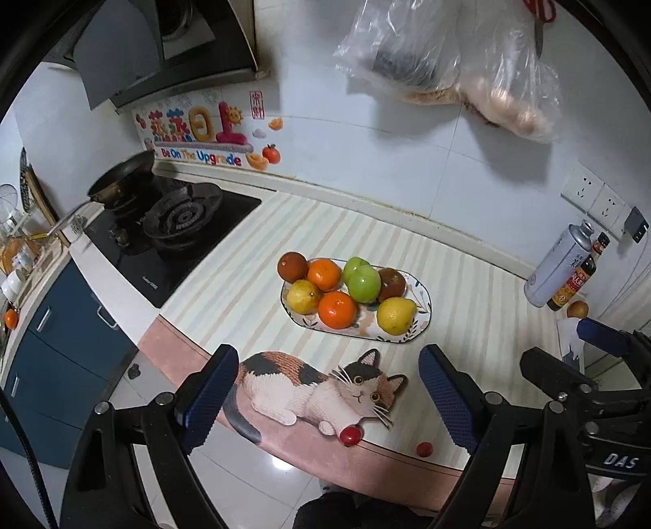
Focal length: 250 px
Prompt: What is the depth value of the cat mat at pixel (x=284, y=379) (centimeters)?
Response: 37.6 cm

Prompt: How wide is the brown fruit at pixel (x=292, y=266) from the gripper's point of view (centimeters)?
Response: 5.4 cm

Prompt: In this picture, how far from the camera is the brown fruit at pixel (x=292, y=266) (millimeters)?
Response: 424 mm

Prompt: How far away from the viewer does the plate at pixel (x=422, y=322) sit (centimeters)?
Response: 41.6 cm

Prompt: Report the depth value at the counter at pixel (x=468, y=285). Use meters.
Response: 0.494 m

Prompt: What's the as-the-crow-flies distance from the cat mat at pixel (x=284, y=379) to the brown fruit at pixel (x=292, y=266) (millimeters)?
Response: 189 mm

